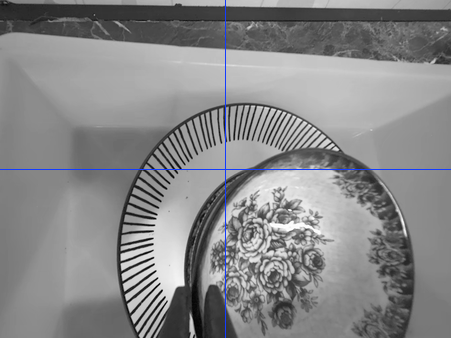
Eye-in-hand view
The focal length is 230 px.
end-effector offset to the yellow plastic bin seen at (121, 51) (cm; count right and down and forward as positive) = -4.3, -8.7, 8.9
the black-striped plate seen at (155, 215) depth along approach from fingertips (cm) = 8.1
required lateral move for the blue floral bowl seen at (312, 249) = right
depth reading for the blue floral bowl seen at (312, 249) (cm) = 14.3
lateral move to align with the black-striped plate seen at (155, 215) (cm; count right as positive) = -3.0
